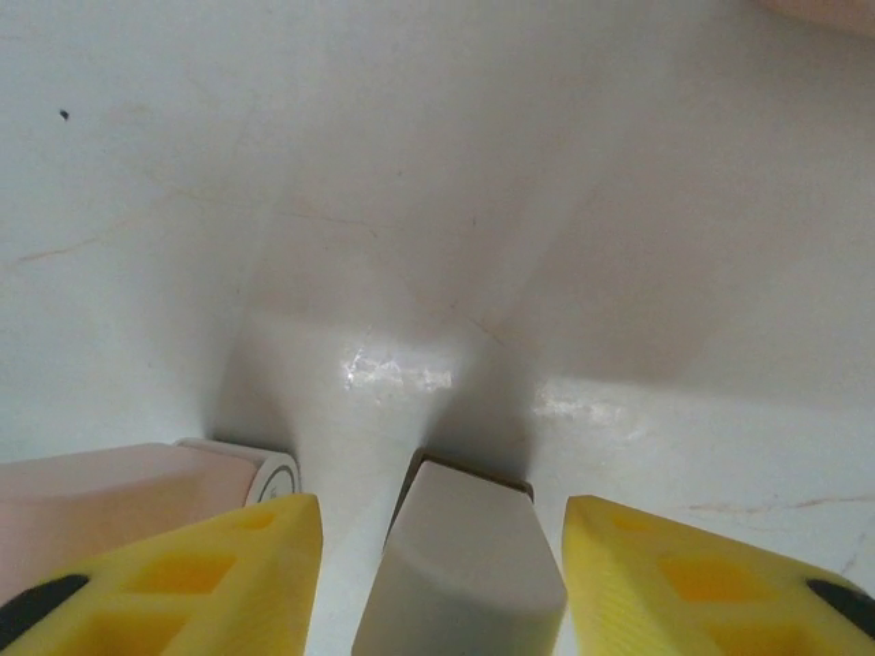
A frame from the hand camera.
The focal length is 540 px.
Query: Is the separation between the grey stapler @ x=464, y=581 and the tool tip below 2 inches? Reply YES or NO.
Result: YES
